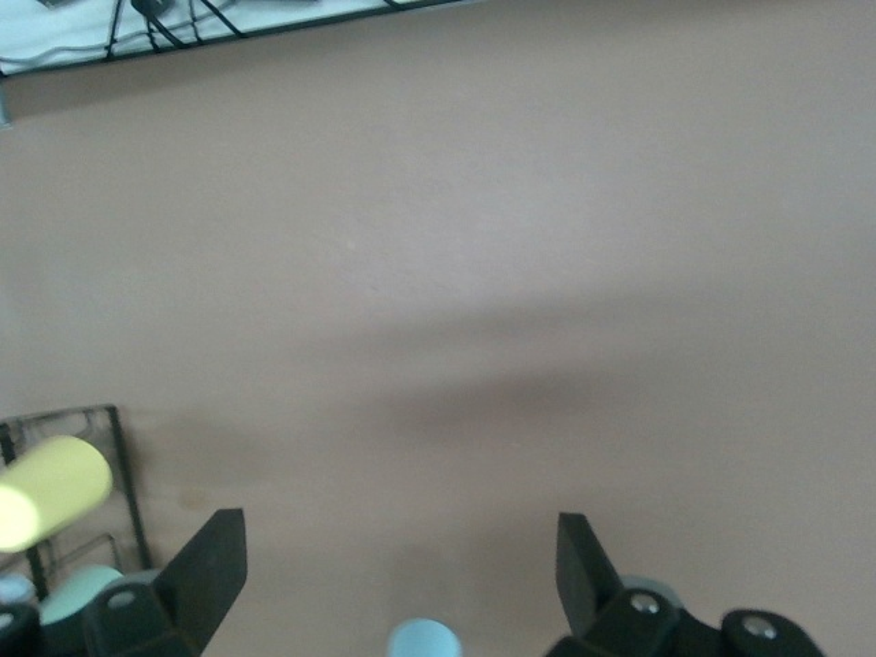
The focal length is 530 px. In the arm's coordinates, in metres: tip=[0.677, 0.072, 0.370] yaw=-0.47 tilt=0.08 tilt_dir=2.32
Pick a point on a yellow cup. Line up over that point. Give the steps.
Yellow cup: pixel (55, 492)
Going straight down, the gripper lands at: (456, 357)
Gap right in the picture ~ -0.332 m
Gap up in the picture ~ -0.096 m
Picture right, in the arm's axes = (cos(yaw), sin(yaw)) = (cos(-0.47), sin(-0.47)) = (0.892, -0.453)
Picture up, in the arm's axes = (-sin(yaw), cos(yaw)) = (0.453, 0.892)
Move = gap right * picture right + gap up * picture up = -0.332 * (0.892, -0.453) + (-0.096) * (0.453, 0.892) = (-0.340, 0.065) m
Goal = tip + move = (0.677, 0.072) + (-0.340, 0.065) = (0.337, 0.137) m
Length of the move = sqrt((-0.340)**2 + 0.065**2) = 0.346 m
Already lined up (within 0.02 m)? 0.346 >= 0.02, so no
